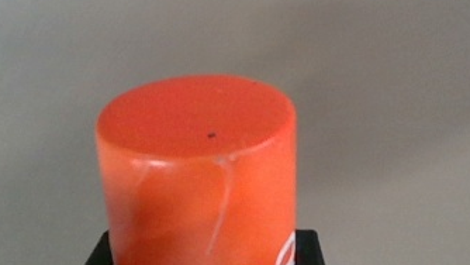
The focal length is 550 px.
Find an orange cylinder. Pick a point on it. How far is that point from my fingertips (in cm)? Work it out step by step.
Where the fingertips would meet: pixel (210, 259), depth ≈ 16.4 cm
Orange cylinder: pixel (194, 148), depth ≈ 11.1 cm
Forward = object depth - fingertip depth = 11.1 - 16.4 = -5.3 cm
Right of the fingertips ≈ 0.0 cm
Down from the fingertips ≈ -4.3 cm
Distance = √(forward² + right² + down²) = √((-5.3)² + 0.0² + (-4.3)²) = 6.8 cm
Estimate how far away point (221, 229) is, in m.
0.113
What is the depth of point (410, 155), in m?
0.215
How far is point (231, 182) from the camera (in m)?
0.111
